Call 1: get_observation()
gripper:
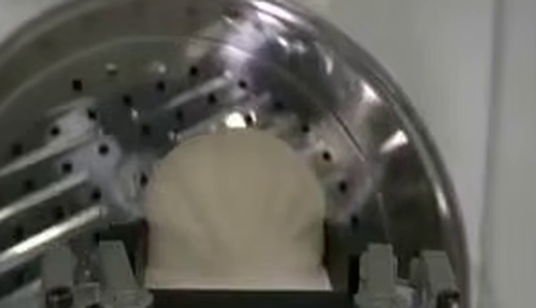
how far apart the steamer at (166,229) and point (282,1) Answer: Approx. 16.6 centimeters
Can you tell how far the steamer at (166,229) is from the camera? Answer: Approx. 22.9 centimeters
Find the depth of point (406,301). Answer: Approx. 16.6 centimeters
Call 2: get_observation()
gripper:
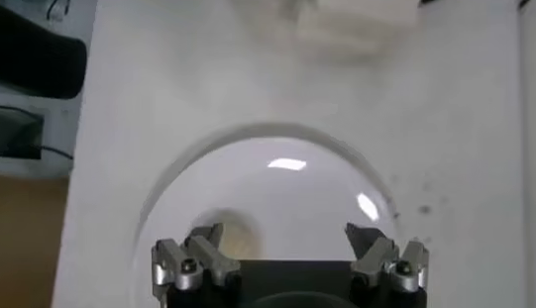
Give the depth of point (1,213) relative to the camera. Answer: Approx. 102.1 centimeters
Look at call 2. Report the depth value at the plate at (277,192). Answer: Approx. 39.5 centimeters
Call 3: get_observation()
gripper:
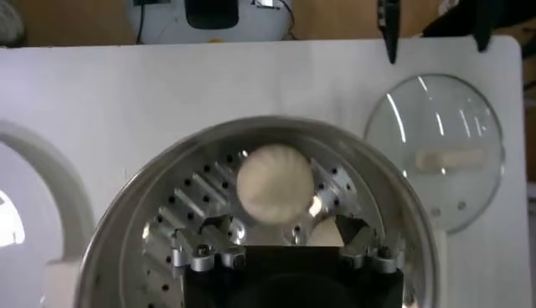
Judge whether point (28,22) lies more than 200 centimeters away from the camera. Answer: No
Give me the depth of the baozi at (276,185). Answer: Approx. 24.6 centimeters
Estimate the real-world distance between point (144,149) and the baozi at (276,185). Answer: Approx. 24.7 centimeters
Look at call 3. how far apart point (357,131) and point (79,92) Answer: Approx. 42.6 centimeters
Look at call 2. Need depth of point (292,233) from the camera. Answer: Approx. 39.6 centimeters
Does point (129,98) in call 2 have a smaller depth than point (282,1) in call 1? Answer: No
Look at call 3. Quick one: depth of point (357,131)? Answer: Approx. 46.1 centimeters
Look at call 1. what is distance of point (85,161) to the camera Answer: Approx. 35.5 centimeters
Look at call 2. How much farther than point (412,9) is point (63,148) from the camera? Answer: Approx. 62.9 centimeters
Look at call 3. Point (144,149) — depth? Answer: Approx. 40.0 centimeters
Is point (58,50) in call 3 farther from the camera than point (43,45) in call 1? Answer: Yes
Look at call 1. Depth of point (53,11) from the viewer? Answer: Approx. 29.8 centimeters
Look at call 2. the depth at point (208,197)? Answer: Approx. 38.0 centimeters
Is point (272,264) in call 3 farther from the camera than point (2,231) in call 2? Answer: No
